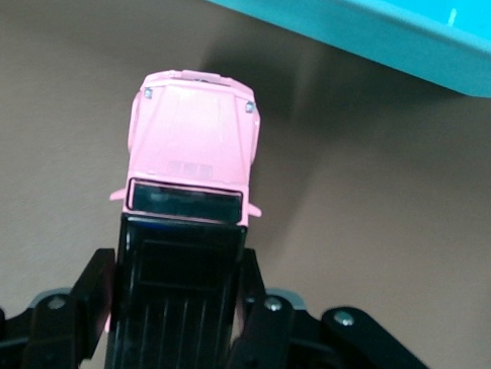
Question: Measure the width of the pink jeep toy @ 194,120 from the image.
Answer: 4.8 centimeters

